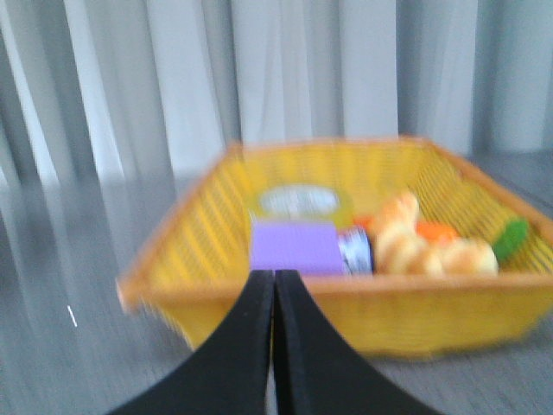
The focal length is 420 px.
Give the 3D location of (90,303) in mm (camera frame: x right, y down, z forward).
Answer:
(-161, 90, 363)

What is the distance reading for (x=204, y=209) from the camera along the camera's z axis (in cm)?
38.7

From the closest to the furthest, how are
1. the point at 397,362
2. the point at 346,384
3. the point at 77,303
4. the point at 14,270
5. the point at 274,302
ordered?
the point at 346,384 < the point at 274,302 < the point at 397,362 < the point at 77,303 < the point at 14,270

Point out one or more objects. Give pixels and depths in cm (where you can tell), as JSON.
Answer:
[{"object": "tape", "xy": [298, 202]}, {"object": "croissant-like pastry", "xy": [424, 247], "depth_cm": 29.8}, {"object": "yellow basket", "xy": [173, 238], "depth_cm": 31.3}, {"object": "purple box", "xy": [295, 247], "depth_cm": 28.2}]

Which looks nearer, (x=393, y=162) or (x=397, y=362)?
(x=397, y=362)

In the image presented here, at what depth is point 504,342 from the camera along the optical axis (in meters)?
0.288

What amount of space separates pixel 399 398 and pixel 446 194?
410 millimetres

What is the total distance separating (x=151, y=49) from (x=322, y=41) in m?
0.271

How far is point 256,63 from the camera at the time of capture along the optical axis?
26.09 inches

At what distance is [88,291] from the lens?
0.381m

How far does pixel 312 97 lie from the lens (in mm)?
690

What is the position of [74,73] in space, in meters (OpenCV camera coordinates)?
(-0.336, -0.204, 0.699)

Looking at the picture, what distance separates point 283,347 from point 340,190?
48.6 cm

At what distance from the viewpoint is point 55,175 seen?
2.409 ft

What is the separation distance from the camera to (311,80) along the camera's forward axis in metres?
0.681

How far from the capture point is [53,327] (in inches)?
13.23

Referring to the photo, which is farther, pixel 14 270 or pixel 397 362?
pixel 14 270

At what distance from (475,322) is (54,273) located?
1.224 ft
